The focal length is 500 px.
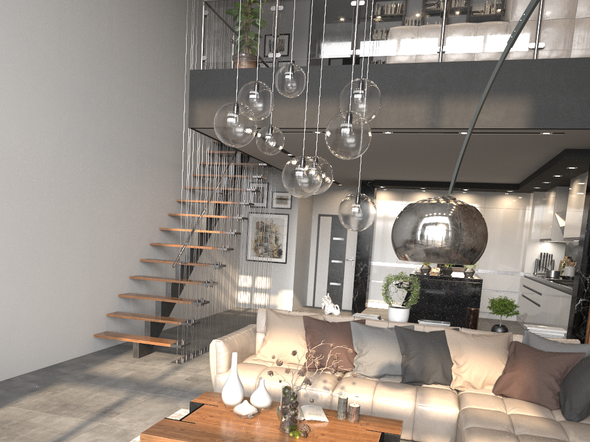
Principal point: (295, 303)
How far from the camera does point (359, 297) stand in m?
9.62

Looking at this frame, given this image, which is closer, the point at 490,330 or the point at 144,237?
the point at 144,237

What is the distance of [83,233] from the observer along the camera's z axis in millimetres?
5776

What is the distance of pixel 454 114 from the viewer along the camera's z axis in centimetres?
474

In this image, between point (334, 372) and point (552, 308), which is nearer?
point (334, 372)

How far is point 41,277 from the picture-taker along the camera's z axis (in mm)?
5221

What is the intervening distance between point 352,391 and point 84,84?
14.6 feet

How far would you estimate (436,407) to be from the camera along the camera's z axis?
3.82m

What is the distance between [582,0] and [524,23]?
4.16 meters

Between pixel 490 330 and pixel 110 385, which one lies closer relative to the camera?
pixel 110 385

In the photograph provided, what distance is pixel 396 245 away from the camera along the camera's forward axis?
171cm

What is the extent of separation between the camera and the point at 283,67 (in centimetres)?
259

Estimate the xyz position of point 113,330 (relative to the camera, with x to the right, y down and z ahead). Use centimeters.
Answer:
(-234, 35, 648)

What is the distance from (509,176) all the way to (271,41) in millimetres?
4450

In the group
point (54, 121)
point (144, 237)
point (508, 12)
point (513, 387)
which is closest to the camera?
point (513, 387)

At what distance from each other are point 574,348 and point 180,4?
692 centimetres

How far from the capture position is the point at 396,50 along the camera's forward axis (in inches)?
193

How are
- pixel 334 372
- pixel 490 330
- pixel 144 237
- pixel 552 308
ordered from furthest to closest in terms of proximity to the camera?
1. pixel 490 330
2. pixel 144 237
3. pixel 552 308
4. pixel 334 372

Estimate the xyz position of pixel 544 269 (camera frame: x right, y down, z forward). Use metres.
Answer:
(4.28, -0.58, 8.67)

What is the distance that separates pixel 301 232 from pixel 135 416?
22.3 feet

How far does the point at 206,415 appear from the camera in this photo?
3288 millimetres

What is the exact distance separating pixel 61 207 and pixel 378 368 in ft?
12.3

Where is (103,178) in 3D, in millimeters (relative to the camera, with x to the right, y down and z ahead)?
(-2282, -1494, 6025)
